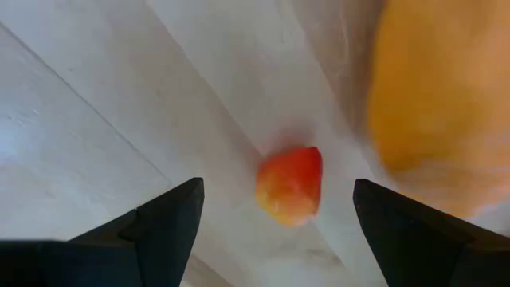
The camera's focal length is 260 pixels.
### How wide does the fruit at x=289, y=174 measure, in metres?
0.029 m.

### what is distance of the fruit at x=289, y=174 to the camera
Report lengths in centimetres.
11.0 cm.

